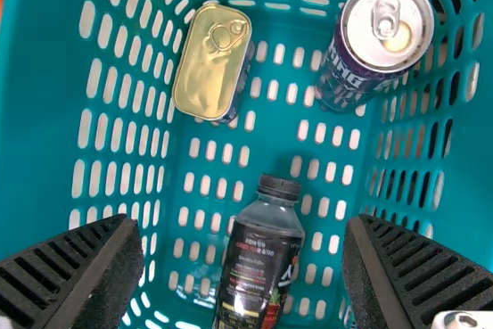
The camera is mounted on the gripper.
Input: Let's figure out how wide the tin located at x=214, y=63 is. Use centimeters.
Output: Around 5.7 cm, I'd say.
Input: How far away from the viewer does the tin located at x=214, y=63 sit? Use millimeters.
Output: Roughly 311 mm from the viewpoint.
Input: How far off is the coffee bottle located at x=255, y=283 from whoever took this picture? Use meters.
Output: Maybe 0.303 m.
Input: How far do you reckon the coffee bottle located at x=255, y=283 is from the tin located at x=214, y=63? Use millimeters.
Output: My estimate is 198 mm.
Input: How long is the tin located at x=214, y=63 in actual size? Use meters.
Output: I'd guess 0.101 m.
